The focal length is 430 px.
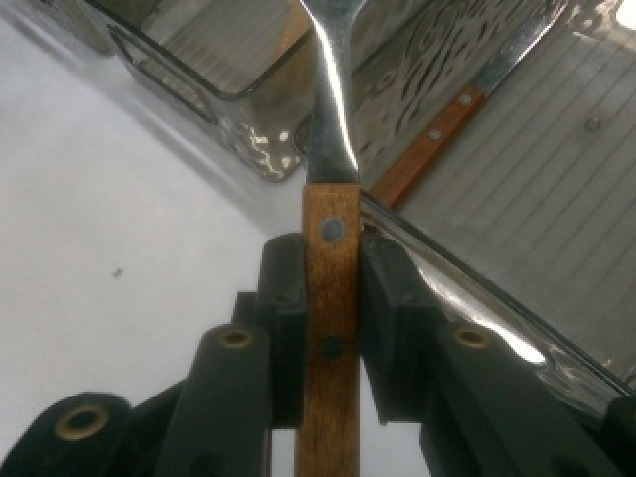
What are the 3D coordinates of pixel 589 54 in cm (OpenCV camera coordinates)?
(14.9, -10.1, 24.6)

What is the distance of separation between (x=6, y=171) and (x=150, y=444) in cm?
30.2

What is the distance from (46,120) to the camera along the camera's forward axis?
0.294m

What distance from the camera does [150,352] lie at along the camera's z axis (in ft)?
0.723

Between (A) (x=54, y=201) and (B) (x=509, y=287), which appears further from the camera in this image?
(A) (x=54, y=201)

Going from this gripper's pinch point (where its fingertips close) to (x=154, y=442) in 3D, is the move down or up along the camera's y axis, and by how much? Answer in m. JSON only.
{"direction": "down", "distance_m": 0.022}

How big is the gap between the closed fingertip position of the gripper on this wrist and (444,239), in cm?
12.3

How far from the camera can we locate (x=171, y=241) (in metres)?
0.243

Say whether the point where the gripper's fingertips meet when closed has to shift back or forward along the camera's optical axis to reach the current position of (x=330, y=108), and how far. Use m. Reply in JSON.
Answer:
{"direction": "back", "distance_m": 0.022}

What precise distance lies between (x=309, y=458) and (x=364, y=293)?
0.034m

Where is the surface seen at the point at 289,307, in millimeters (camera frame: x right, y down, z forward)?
(-5, 11, 69)

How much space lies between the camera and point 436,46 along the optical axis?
20.9 centimetres

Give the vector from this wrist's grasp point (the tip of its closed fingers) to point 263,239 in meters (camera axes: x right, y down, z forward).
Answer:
(-0.032, -0.006, 0.123)

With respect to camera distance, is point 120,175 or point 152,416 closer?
point 152,416

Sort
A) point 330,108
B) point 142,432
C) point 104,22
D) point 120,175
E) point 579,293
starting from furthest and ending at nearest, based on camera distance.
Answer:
point 120,175, point 104,22, point 579,293, point 330,108, point 142,432

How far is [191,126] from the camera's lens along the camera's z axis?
0.272 metres

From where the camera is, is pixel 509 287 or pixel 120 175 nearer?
pixel 509 287

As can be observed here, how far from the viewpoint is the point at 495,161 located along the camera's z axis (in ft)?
0.755

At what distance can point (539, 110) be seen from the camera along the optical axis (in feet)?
0.779

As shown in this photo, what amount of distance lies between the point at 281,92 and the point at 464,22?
3.96 inches

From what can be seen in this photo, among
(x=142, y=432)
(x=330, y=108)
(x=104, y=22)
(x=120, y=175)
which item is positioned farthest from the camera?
(x=120, y=175)

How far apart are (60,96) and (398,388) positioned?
0.329 metres

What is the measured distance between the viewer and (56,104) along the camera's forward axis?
0.979ft

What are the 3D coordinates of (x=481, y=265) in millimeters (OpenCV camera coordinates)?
(78, 13, 213)

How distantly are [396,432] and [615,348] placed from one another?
100mm

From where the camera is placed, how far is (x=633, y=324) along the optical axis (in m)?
0.194

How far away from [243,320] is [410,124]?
0.187 meters
